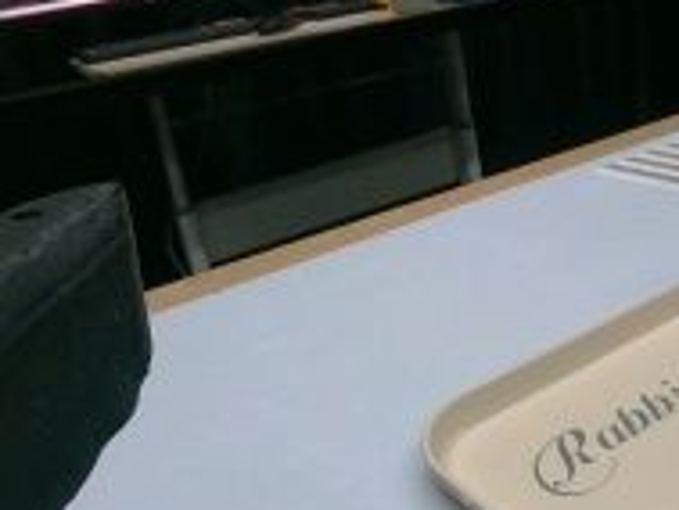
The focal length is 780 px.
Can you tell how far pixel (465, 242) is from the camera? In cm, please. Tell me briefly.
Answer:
Looks like 51.2 centimeters.
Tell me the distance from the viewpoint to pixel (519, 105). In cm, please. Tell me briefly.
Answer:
The depth is 223.2 centimeters.
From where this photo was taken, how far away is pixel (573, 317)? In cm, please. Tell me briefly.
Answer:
38.3 centimeters from the camera.
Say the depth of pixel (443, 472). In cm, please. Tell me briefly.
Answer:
Roughly 27.2 centimeters from the viewpoint.
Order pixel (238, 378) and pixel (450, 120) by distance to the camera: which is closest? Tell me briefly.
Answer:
Pixel (238, 378) is closer.
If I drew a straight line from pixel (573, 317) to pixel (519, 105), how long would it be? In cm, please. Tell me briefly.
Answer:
Around 195.1 centimeters, point to point.
